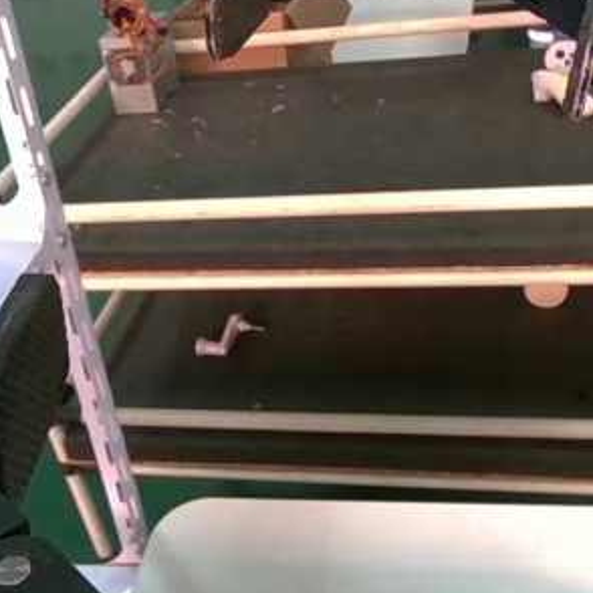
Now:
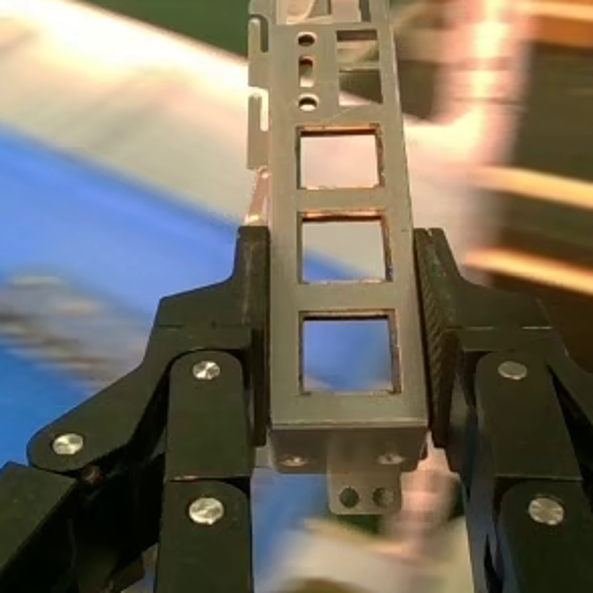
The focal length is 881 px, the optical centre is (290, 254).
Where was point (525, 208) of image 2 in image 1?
[204, 230]
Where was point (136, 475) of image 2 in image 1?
on the gripper
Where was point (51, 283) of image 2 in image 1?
out of view
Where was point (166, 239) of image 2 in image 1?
out of view
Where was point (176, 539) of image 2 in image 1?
on the gripper
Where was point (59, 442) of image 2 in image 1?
on the gripper
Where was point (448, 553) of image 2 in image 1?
out of view
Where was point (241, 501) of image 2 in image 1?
on the gripper
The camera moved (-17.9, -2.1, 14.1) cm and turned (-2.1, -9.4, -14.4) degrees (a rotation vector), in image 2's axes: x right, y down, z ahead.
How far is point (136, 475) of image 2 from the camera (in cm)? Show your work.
In image 1: it moves with the camera, so can't triangulate
Depth by eye ≈ 11.0 cm
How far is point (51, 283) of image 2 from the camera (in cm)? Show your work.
In image 1: out of view, so can't triangulate
Depth by eye ≈ 39.1 cm
